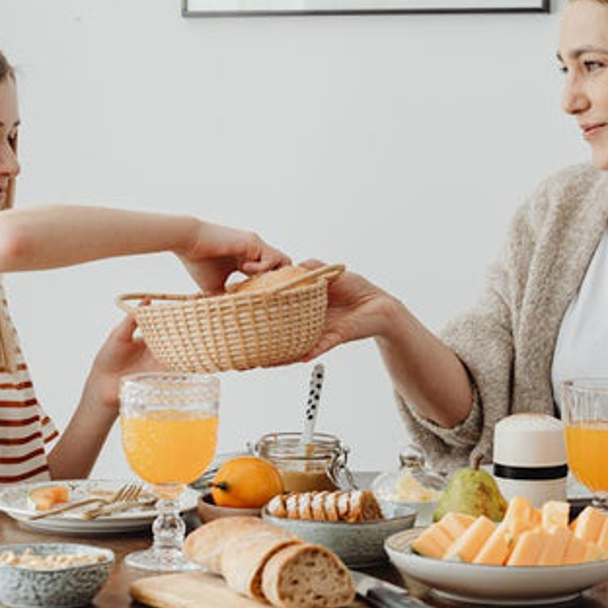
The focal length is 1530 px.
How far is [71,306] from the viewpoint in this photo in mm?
2939

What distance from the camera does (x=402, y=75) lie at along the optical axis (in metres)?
2.76

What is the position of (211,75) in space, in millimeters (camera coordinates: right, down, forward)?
(-173, -427, 2845)

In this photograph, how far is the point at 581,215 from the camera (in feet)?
7.61

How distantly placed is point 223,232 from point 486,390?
0.57m

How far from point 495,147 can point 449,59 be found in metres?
0.18

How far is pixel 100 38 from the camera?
2.88 m

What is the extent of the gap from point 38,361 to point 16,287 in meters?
0.15

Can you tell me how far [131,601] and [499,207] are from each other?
1.53 meters

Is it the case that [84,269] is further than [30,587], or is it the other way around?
[84,269]

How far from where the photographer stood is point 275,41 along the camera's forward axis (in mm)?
2810

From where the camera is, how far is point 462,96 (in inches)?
108

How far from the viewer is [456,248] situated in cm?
276

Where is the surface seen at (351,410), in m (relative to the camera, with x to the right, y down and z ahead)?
(0.09, 0.20, 2.82)

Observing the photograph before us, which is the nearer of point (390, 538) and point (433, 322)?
point (390, 538)

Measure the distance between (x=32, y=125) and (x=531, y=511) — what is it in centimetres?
177

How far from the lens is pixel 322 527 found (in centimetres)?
147

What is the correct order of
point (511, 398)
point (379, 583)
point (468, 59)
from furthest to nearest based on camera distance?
point (468, 59) → point (511, 398) → point (379, 583)

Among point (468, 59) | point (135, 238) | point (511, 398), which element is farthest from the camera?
point (468, 59)

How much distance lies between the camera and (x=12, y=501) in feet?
5.61

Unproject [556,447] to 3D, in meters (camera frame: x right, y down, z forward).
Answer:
(0.27, 0.15, 1.62)

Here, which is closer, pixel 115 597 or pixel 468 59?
pixel 115 597

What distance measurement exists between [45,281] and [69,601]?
167 centimetres
